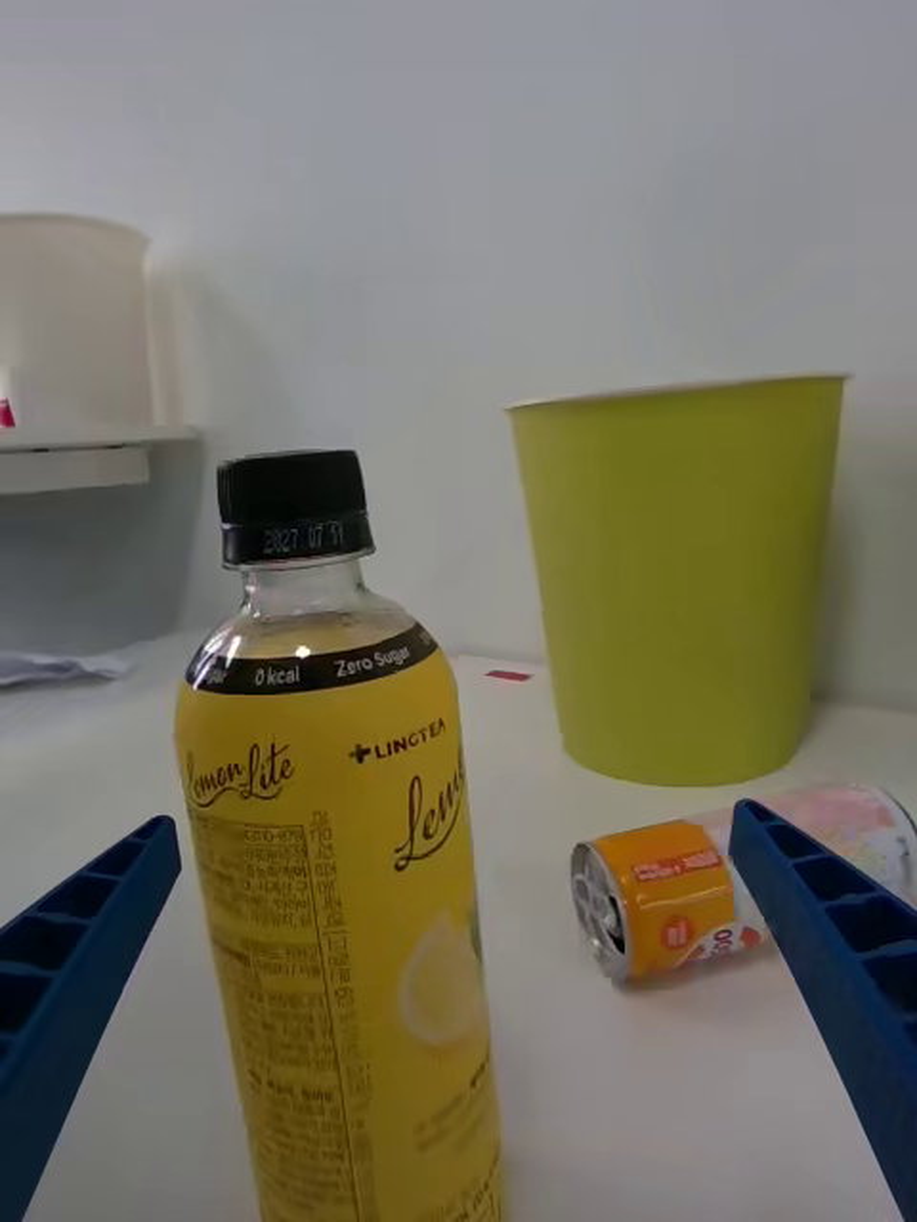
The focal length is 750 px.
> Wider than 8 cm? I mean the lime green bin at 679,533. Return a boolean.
True
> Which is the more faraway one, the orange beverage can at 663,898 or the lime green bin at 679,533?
The lime green bin.
